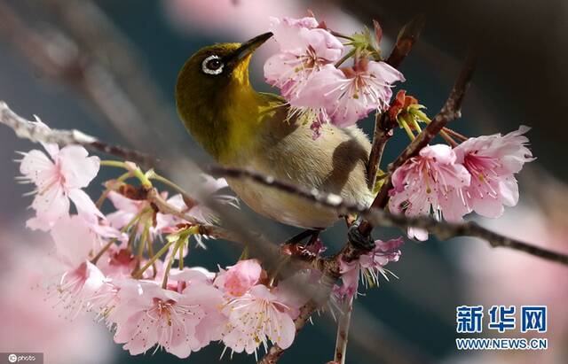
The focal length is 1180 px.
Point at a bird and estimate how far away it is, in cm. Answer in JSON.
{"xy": [269, 137], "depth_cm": 36.7}
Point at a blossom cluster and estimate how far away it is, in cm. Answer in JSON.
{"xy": [147, 274], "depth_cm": 34.5}
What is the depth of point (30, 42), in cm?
21.1
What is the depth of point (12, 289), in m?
0.458
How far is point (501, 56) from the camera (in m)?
0.207
